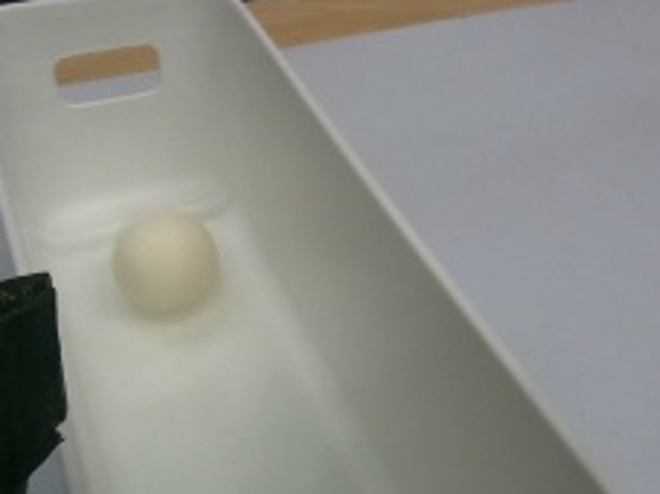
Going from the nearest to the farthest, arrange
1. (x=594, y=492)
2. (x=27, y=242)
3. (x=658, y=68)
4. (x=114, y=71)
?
(x=594, y=492) < (x=27, y=242) < (x=114, y=71) < (x=658, y=68)

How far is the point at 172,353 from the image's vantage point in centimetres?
23.8

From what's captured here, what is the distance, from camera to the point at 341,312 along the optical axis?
0.213 meters

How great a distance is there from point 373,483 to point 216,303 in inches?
3.76

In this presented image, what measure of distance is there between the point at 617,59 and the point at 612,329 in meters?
0.238

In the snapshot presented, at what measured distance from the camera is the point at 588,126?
1.228ft

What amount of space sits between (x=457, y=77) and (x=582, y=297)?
17.1 cm

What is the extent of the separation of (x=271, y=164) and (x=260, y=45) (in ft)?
0.140

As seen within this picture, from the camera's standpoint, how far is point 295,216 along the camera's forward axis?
230 mm

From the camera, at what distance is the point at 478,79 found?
39.5 cm

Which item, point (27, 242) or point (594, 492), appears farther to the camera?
point (27, 242)

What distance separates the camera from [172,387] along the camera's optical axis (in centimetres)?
22.8

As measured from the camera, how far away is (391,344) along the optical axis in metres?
0.188

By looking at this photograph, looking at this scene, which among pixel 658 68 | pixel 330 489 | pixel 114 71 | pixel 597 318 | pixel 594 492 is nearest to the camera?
pixel 594 492

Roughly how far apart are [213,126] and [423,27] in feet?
0.706

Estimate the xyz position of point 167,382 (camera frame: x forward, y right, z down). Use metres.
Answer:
(0.229, -0.061, 0.050)

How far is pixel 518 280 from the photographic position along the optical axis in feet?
0.938

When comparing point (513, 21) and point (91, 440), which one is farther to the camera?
point (513, 21)

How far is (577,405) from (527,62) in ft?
0.821

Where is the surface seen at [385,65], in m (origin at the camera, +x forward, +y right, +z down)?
(0.395, 0.033, -0.111)

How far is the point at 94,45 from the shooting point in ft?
0.786

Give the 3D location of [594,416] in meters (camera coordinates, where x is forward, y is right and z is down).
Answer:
(0.242, 0.101, 0.066)
